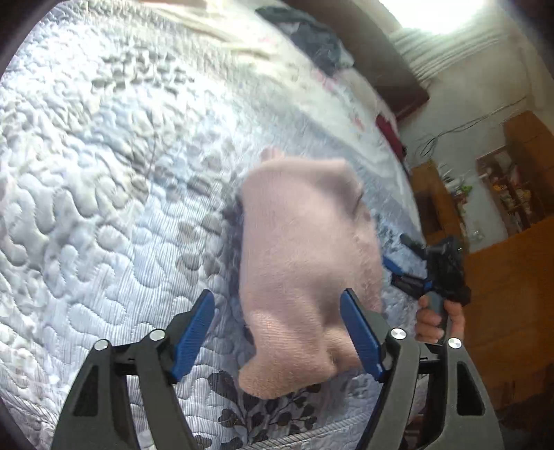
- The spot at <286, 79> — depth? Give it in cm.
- 50.8 centimeters.
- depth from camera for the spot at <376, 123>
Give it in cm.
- 111.1 centimeters.
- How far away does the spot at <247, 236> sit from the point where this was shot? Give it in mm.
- 198 millimeters.
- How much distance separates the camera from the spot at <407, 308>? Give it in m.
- 0.454 meters.
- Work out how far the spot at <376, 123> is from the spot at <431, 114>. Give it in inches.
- 42.4 inches.
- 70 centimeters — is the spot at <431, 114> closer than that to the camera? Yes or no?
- No.
